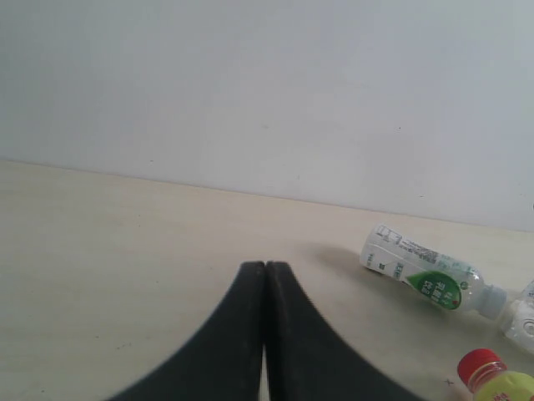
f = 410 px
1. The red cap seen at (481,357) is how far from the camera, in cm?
Somewhere near 38.0 cm.
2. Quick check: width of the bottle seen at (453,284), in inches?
2.2 in or so.
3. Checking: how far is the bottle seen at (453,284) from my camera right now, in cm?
Roughly 50.7 cm from the viewpoint.
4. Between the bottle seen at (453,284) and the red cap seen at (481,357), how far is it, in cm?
It comes to 13.6 cm.
